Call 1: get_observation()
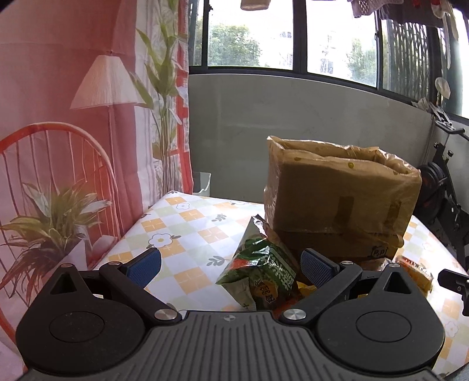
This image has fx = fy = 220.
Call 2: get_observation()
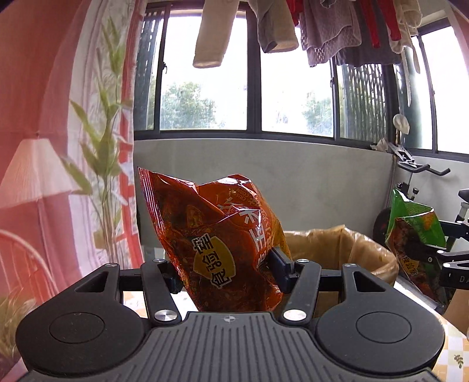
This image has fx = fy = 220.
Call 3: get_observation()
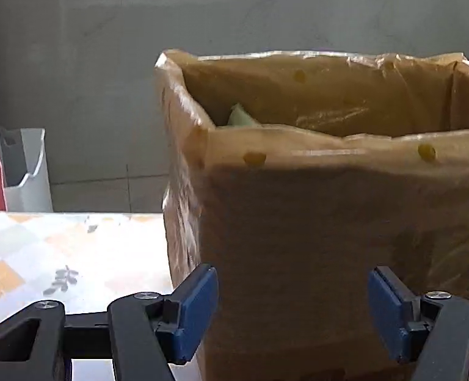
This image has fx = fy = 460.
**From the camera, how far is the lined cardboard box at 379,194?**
21.5cm

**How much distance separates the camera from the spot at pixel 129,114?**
147.5cm

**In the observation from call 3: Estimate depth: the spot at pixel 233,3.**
136.2cm

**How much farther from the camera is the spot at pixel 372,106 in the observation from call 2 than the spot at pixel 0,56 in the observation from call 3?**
46.4cm

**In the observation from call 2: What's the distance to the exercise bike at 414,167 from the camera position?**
107.1cm

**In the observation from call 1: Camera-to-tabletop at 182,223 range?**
54.7cm

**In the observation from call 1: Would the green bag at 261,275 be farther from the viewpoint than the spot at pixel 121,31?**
no

